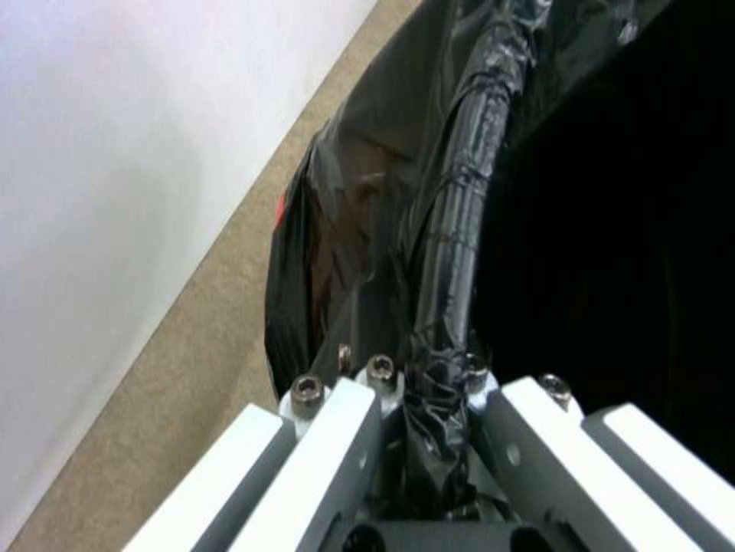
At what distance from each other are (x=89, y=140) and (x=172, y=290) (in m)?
0.210

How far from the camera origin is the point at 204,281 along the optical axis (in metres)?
0.530

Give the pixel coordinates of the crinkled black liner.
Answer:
[429,231]

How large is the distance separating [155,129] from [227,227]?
21.4 cm

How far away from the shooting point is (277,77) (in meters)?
0.603

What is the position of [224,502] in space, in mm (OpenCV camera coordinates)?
(-24, 29, 63)

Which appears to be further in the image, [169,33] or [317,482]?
[169,33]

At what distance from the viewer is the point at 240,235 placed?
58.1 cm

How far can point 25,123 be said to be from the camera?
25.2 centimetres

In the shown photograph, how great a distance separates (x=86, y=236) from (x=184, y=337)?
181 mm

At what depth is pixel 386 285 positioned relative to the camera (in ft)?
0.387

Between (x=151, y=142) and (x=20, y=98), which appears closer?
(x=20, y=98)

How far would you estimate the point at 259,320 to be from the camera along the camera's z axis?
1.709ft

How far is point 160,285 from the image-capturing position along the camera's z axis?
0.460 m

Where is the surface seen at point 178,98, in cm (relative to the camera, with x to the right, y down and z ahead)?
(-19.9, -13.9, 39.3)

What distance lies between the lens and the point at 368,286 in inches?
4.75

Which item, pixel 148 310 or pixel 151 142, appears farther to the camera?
pixel 148 310

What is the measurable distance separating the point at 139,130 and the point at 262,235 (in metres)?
0.249
